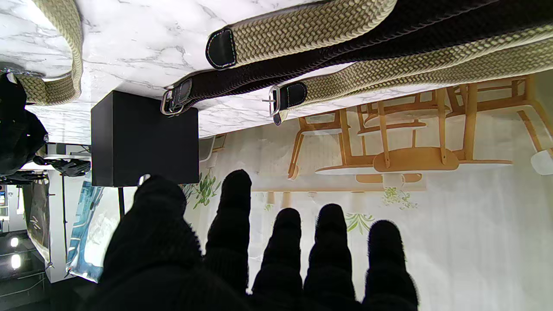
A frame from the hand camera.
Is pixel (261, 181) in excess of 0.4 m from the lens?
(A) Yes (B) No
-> A
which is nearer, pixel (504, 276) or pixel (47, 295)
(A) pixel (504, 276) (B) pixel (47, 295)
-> A
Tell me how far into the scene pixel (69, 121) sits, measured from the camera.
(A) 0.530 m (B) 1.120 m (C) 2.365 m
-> A
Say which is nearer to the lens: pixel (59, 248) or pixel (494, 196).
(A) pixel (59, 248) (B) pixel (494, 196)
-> B
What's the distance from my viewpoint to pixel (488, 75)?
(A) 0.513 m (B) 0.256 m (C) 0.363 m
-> B
